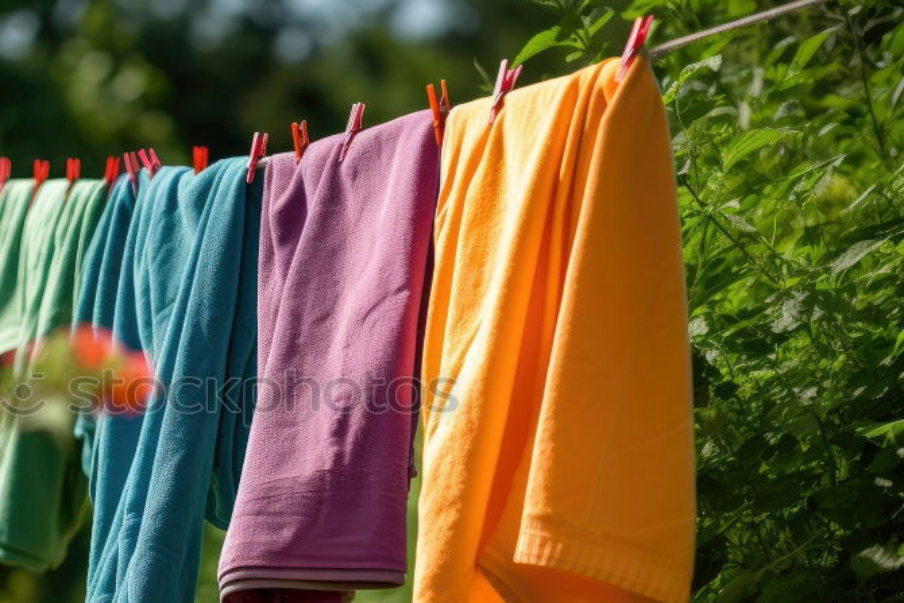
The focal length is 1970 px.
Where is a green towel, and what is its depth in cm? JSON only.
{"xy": [22, 447], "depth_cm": 260.8}
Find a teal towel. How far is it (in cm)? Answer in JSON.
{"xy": [169, 441], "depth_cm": 229.6}
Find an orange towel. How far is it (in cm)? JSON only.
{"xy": [553, 406], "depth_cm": 195.2}
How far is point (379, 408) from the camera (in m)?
2.130
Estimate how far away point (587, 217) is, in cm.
197.8
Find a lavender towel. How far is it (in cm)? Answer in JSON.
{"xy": [333, 375], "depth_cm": 217.3}
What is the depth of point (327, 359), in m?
2.199
